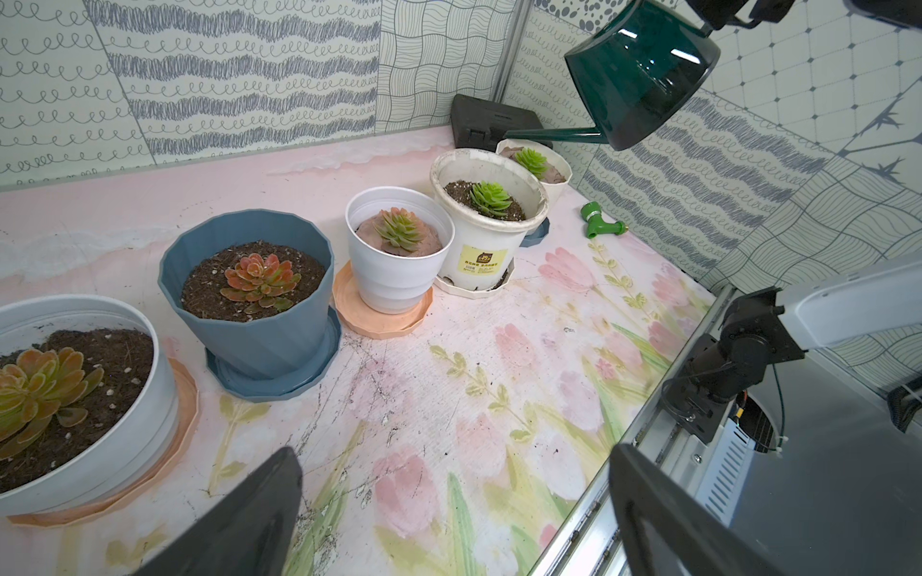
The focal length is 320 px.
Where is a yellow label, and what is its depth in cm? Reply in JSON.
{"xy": [478, 262], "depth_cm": 44.9}
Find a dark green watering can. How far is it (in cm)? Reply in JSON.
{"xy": [645, 63], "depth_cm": 44.3}
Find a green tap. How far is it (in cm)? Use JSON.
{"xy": [600, 226], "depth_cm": 67.9}
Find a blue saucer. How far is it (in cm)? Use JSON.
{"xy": [276, 389], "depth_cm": 34.0}
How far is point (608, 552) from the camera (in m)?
0.328
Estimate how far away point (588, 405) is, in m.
0.427
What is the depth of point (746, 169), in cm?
60.8
